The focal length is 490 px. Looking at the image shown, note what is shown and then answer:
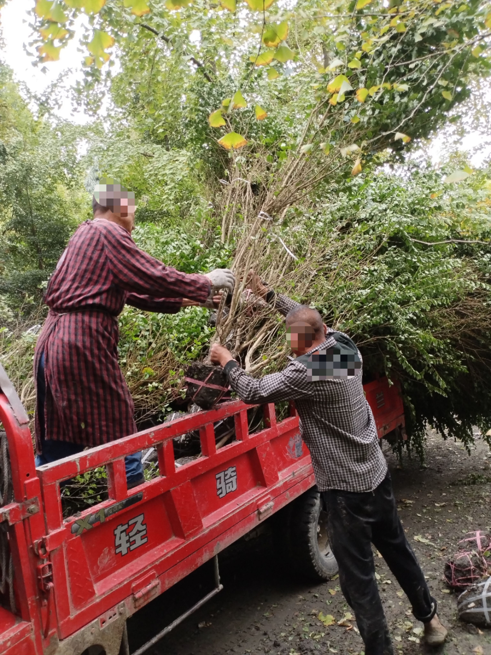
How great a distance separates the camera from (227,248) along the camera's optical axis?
4.03 meters

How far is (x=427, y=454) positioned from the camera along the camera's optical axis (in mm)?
7188

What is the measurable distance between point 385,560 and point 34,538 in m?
1.89

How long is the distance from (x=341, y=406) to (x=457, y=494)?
3.76 metres

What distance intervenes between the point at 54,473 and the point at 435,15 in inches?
147

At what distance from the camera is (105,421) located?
2219mm

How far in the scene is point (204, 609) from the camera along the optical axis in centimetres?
334

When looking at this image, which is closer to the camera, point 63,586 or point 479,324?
point 63,586

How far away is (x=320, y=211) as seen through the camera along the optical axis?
445 centimetres

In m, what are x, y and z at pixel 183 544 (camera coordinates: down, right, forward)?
(1.03, -0.29, 2.33)

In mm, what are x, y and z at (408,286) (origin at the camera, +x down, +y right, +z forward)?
(-335, 1341, 4012)

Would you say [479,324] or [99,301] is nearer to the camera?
[99,301]

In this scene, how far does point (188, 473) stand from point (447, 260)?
3088mm

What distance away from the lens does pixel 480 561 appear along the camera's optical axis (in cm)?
337

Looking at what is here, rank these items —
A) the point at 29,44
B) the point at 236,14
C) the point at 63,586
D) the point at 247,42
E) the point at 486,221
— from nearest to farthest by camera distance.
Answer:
the point at 63,586, the point at 29,44, the point at 486,221, the point at 236,14, the point at 247,42

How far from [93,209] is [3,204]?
1175 centimetres

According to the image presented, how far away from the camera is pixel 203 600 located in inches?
96.8

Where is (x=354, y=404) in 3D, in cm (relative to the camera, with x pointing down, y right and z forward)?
(40, 56, 250)

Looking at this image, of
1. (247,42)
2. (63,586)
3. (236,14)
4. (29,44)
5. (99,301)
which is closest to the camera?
(63,586)

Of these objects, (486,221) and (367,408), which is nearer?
(367,408)

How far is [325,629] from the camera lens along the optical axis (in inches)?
120

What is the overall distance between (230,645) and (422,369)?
286cm

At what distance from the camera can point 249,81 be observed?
6.80 m
